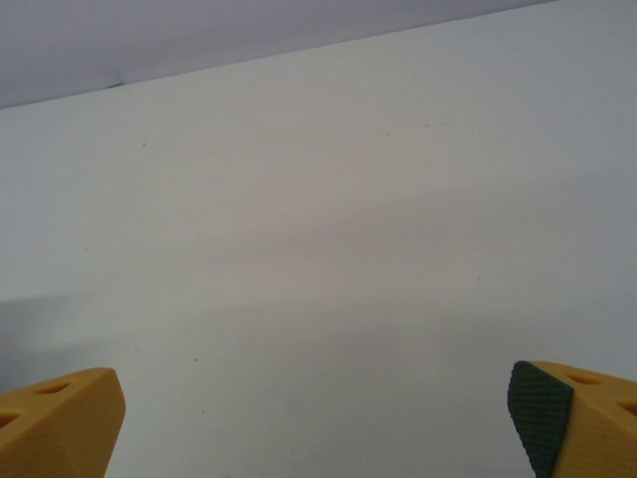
**how far away is the spot at [533, 190] from the camera in this shot
(A) 20.8 centimetres
(B) 44.7 centimetres**
(A)

**Of the spot at [510, 346] and the spot at [284, 176], which is a longer way from the camera?
(A) the spot at [284, 176]
(B) the spot at [510, 346]**
(A)

**Which object, the spot at [47, 449] or the spot at [495, 420], has more distance to the camera?
(A) the spot at [495, 420]
(B) the spot at [47, 449]**
(A)

**How far is the spot at [284, 176] to the spot at [495, 420]?
(A) 33.6 centimetres
(B) 9.1 centimetres
(C) 64.8 centimetres
(D) 17.5 centimetres**
(D)

**If I'm looking through this camera, how far away is the spot at [47, 289]?
(A) 211.0 centimetres
(B) 21.9 centimetres
(C) 99.2 centimetres
(D) 46.7 centimetres**
(B)

